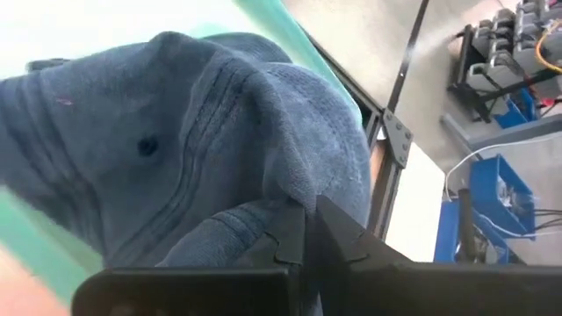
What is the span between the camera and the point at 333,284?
0.235 feet

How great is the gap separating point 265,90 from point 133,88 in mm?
73

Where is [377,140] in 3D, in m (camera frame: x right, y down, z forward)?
(0.124, -0.024, 0.362)

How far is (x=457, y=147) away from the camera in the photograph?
7.514 feet

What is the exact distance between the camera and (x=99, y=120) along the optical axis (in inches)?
5.65

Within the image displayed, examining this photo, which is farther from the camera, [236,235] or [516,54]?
[516,54]

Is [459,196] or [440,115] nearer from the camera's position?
[459,196]

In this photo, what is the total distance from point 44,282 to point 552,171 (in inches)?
147.68

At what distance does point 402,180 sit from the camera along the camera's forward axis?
15.18 inches

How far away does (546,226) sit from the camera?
2.281 metres

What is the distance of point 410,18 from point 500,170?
1.443 m

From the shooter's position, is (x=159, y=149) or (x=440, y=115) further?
(x=440, y=115)

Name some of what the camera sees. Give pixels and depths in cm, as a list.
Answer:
- soft blue fabric hat (212, 132): 12.2 cm

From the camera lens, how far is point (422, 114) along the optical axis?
7.017 ft

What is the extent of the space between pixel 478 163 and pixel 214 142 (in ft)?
8.710

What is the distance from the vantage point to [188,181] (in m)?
0.128

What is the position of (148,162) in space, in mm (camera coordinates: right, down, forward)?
(-65, 2, 142)

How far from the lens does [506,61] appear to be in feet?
6.959
